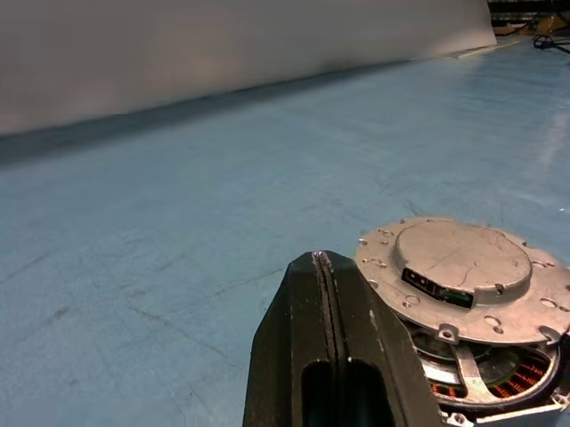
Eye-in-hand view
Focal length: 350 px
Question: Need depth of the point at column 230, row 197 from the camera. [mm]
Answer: Approximately 297 mm.

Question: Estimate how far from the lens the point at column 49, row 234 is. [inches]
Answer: I'd say 10.2 in.

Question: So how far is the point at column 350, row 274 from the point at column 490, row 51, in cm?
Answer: I'd say 105.2 cm.

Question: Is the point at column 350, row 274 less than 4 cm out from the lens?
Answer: no

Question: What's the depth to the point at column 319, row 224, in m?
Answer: 0.259 m or so.

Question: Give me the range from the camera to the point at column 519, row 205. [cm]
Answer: The camera is 27.7 cm from the point at column 519, row 205.

